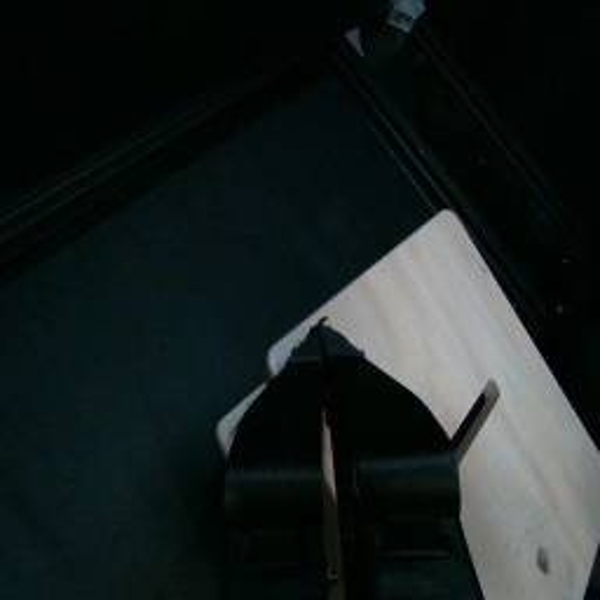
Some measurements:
- Judge whether point 430,509 lies more than 10 centimetres away from the camera.
1) Yes 2) No
- 2
- What is the depth value of point 268,488?
1) 7 centimetres 2) 14 centimetres 3) 26 centimetres 4) 49 centimetres
- 1
- Point 249,547 to point 430,509, how far?
1) 5 centimetres 2) 4 centimetres
- 2
- What depth does the camera see point 249,547 at?
1) 32 centimetres 2) 3 centimetres 3) 7 centimetres 4) 15 centimetres
- 3
